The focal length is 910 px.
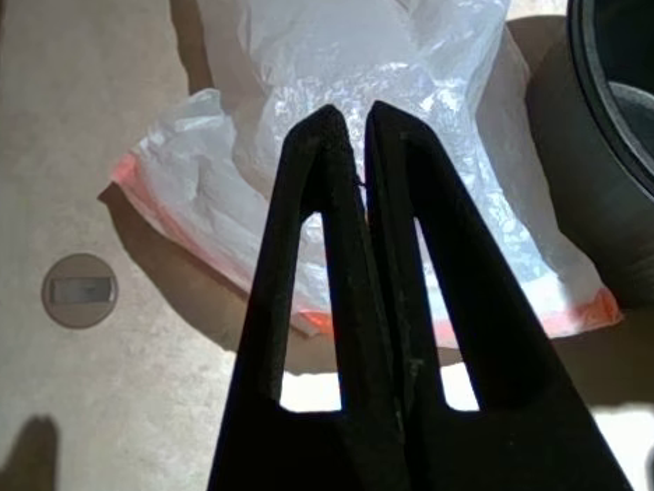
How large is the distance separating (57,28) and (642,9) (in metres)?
0.504

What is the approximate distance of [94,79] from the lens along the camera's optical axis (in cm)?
82.0

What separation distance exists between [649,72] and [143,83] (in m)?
0.445

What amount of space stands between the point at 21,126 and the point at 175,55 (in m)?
0.153

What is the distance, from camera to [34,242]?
0.770 meters

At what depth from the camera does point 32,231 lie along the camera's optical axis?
30.40 inches

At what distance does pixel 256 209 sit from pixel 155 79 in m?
0.298

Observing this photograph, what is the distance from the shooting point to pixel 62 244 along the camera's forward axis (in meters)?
0.772

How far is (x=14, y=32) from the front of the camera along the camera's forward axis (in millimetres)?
822

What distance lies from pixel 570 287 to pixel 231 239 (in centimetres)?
23.1

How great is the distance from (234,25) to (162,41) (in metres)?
0.237

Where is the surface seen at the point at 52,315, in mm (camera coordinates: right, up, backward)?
(-225, -57, -755)

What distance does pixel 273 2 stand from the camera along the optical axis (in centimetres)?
60.9

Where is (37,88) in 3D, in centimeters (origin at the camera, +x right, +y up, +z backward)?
(-25.9, 14.1, -80.9)

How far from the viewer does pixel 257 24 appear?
23.76 inches

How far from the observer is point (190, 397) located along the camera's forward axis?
0.750 m

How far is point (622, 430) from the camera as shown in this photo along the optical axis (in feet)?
2.409

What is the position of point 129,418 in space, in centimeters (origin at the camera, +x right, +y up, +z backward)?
(-15.7, -13.7, -73.9)
